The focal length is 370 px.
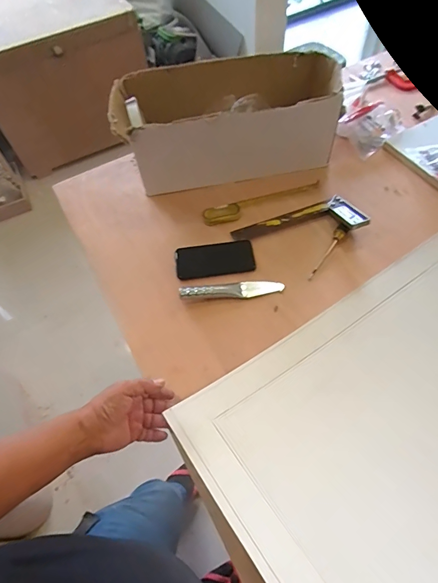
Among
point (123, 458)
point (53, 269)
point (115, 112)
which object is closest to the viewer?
point (115, 112)

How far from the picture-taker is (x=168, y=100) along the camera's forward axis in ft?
2.835

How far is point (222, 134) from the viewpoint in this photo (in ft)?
2.497

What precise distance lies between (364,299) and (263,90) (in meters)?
0.566

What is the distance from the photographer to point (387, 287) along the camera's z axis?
27.70 inches

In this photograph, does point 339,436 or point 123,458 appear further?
point 123,458

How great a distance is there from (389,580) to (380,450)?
0.517 ft

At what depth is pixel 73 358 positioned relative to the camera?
5.018ft

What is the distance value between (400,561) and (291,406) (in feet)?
0.764

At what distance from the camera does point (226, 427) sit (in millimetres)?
578

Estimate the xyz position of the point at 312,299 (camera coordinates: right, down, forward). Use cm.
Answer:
(17.9, 1.5, 70.5)

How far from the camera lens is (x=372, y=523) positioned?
50.6 cm

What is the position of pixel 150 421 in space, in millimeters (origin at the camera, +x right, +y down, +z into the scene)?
(-107, 205, 579)

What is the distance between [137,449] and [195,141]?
3.491ft

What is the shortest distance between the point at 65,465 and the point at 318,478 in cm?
35.9

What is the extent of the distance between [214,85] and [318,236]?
444mm

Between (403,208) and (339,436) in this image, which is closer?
(339,436)

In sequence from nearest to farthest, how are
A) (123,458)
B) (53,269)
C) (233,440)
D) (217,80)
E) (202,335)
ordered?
(233,440) < (202,335) < (217,80) < (123,458) < (53,269)

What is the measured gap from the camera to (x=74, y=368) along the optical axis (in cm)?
151.4

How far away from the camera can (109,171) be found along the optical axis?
3.041 feet

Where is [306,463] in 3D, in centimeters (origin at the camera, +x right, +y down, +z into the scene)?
(13.4, 26.3, 56.4)

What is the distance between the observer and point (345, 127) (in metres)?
0.913

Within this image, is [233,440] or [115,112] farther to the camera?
[115,112]
